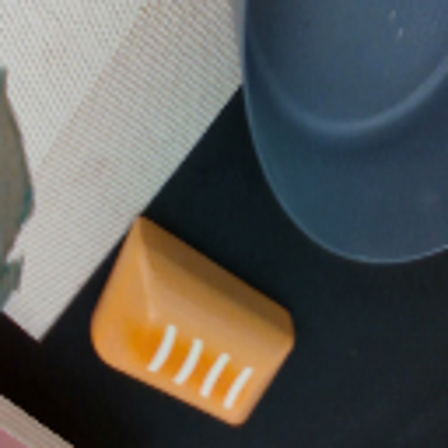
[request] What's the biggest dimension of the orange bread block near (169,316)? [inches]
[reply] 3.2
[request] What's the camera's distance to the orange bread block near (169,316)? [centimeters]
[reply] 18.2
